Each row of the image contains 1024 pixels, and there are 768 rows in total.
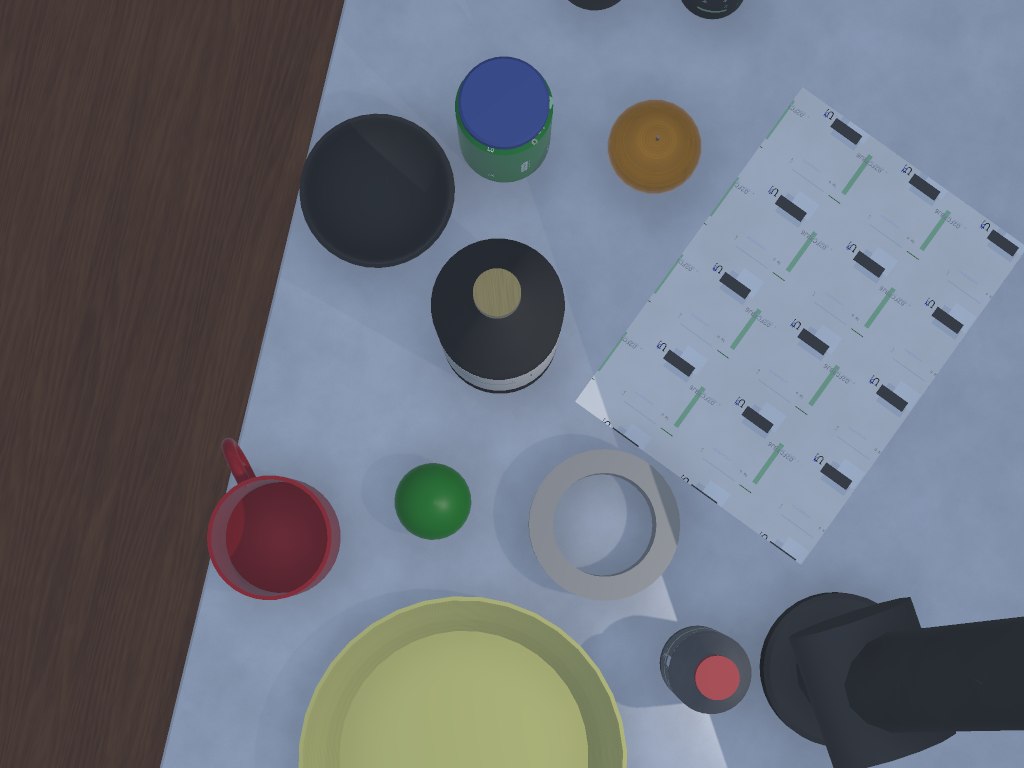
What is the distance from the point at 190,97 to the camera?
8.465 ft

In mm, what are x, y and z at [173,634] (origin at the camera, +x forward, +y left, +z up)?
(2540, 384, -284)

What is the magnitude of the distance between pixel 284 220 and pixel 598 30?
0.921 m

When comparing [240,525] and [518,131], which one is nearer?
[518,131]

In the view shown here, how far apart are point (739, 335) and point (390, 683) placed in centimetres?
37.1

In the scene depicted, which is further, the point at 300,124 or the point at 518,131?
the point at 300,124

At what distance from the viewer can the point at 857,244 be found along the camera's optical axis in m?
1.703

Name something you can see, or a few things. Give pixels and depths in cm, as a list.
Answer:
- bottle [498,314]: 138.7 cm

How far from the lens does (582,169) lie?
5.600ft

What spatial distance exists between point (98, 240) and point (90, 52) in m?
0.219

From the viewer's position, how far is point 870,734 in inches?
57.59

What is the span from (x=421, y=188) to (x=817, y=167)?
0.302m

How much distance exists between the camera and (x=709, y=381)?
5.564ft

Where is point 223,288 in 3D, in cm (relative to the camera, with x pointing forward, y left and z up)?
(256.6, 33.0, 10.9)

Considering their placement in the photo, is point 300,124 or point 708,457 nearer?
point 708,457

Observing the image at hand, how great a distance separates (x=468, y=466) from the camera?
66.61 inches

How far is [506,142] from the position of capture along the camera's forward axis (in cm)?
155.7

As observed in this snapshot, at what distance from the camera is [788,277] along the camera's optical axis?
5.581ft
